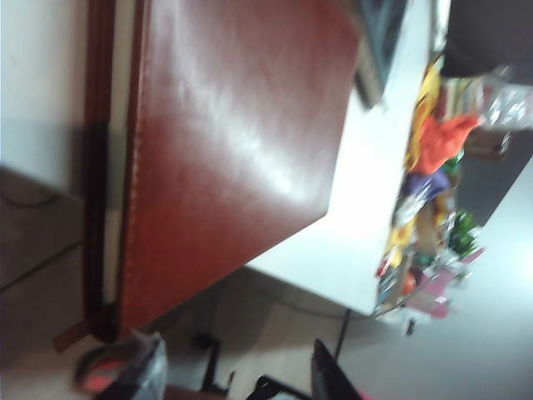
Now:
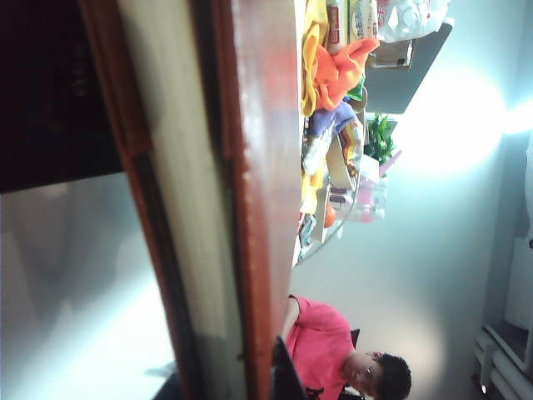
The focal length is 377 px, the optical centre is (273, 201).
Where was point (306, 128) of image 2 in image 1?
[404, 183]
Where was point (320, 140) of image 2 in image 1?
[414, 197]
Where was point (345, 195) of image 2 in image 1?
[424, 270]
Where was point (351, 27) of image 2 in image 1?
[457, 106]
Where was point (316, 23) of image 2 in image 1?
[429, 95]
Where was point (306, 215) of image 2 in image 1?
[390, 266]
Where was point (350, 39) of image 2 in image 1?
[455, 115]
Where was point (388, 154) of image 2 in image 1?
[468, 252]
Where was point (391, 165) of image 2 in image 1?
[471, 261]
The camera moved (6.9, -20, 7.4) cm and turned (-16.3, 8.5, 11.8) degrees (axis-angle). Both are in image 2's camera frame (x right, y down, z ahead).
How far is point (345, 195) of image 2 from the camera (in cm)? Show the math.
Same point in image 1: (424, 270)
Lens distortion: small
Without the rotation = (424, 270) rotated by (16.3, -8.5, -11.8) degrees = (362, 136)
Parallax in y = 136 - 195 = -59 px
Pixels from centre = 136 - 201 = -65 px
Depth = (focal length * move down - pixels from centre * move ahead) / parallax = (377 * (-20) - (-65) * 7.4) / (-59) = (-7540 - (-481)) / (-59) = -7059 / (-59) = 119.6 cm
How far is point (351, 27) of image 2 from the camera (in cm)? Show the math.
Same point in image 1: (457, 106)
Lens distortion: small
Without the rotation = (457, 106) rotated by (16.3, -8.5, -11.8) degrees = (376, -45)
Parallax in y = -45 - 27 = -72 px
Pixels from centre = -45 - 201 = -246 px
Depth = (focal length * move down - pixels from centre * move ahead) / parallax = (377 * (-20) - (-246) * 7.4) / (-72) = (-7540 - (-1820.4)) / (-72) = -5719.6 / (-72) = 79.4 cm
